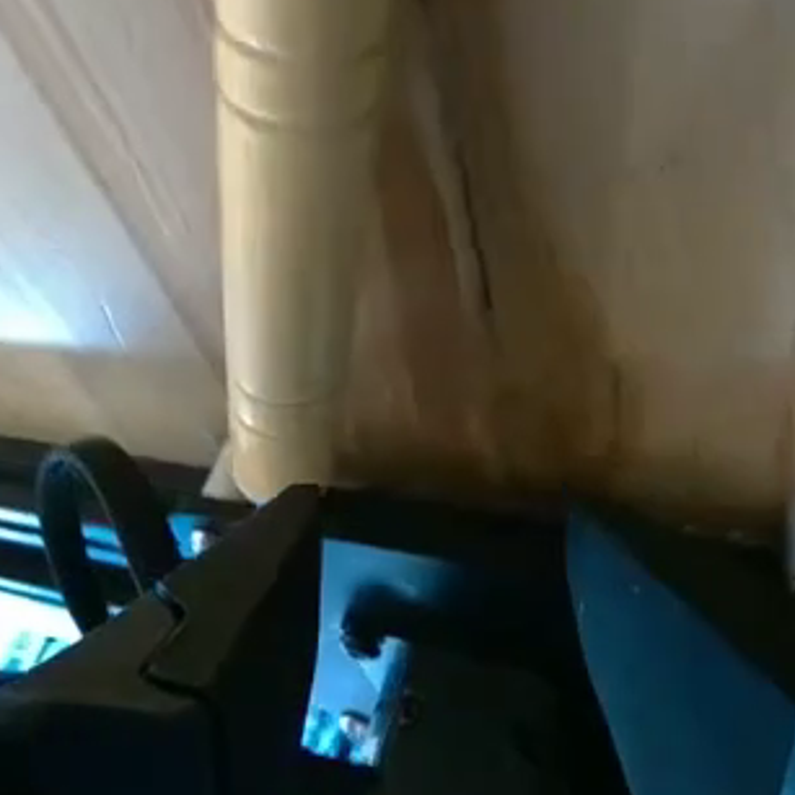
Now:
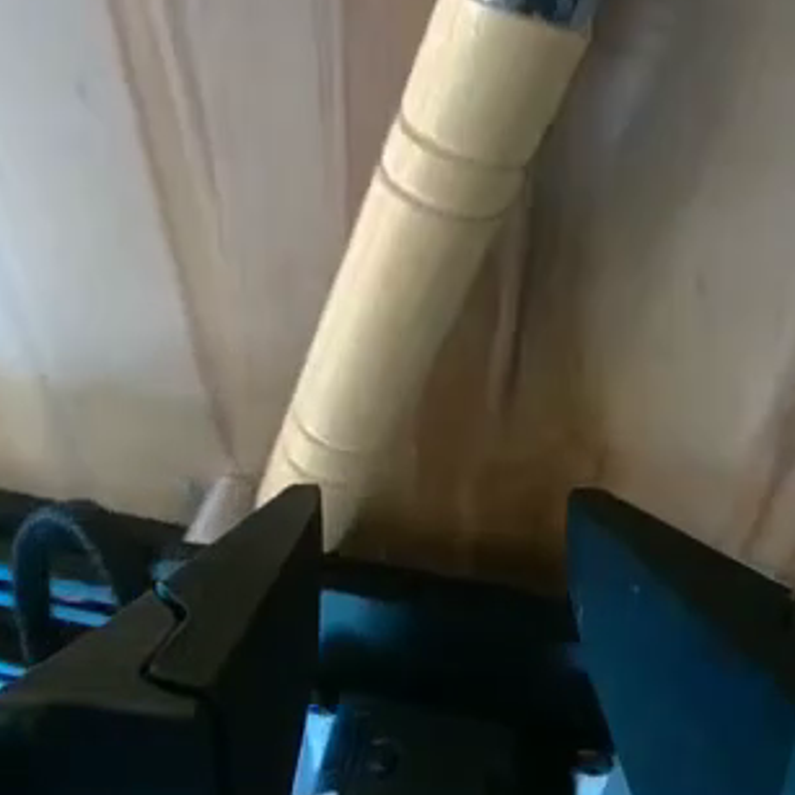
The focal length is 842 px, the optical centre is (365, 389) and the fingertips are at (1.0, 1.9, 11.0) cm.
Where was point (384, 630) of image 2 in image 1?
[409, 572]
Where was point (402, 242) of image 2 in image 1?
[259, 169]
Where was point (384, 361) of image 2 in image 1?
[293, 308]
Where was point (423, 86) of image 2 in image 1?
out of view
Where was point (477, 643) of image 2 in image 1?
[508, 582]
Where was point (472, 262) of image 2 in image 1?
[360, 176]
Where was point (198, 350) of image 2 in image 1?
[174, 303]
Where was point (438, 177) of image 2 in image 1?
[266, 84]
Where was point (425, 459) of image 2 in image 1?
[421, 390]
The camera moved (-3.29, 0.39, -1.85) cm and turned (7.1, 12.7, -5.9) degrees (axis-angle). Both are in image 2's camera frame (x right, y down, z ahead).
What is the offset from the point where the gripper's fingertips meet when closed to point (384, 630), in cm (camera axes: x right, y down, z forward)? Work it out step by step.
Match in image 1: (409, 572)
Lens distortion: small
With the camera's turn undone = (409, 572) rotated by (-7.1, -12.7, 5.9) degrees = (193, 683)
Shift in x = 193 − 384 = -191 px
Pixels from centre = 193 − 365 = -172 px
Depth = (focal length × move right − pixels from centre × move ahead) ÷ shift = (842 × (-3.29) − (-172) × (-1.85)) ÷ (-191) = (-2770.18 − 318.2) ÷ (-191) = -3088.38 ÷ (-191) = 16.2 cm
Right of the camera = (x − centre x) × depth ÷ focal length = (384 − 365) × 16.2 ÷ 842 = 0.4 cm
Down from the camera = (y − centre y) × depth ÷ focal length = (630 − 389) × 16.2 ÷ 842 = 4.6 cm
From the fingertips = (right, down, depth) − fingertips = (0.4, 4.6, 16.2) − (1.0, 1.9, 11.0) = (-0.6, 2.7, 5.2) cm
Between the fingers? no
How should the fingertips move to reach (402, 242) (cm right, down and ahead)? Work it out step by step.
Match in image 1: (259, 169)
Lens distortion: small
With the camera's turn undone = (259, 169) rotated by (-7.1, -12.7, 5.9) degrees = (85, 250)
Shift in x = 85 − 402 = -317 px
Pixels from centre = 85 − 365 = -280 px
Depth = (focal length × move right − pixels from centre × move ahead) ÷ shift = (842 × (-3.29) − (-280) × (-1.85)) ÷ (-317) = (-2770.18 − 518) ÷ (-317) = -3288.18 ÷ (-317) = 10.4 cm
Right of the camera = (x − centre x) × depth ÷ focal length = (402 − 365) × 10.4 ÷ 842 = 0.5 cm
Down from the camera = (y − centre y) × depth ÷ focal length = (242 − 389) × 10.4 ÷ 842 = -1.8 cm
From the fingertips = (right, down, depth) − fingertips = (0.5, -1.8, 10.4) − (1.0, 1.9, 11.0) = (-0.5, -3.7, -0.6) cm
Between the fingers? no
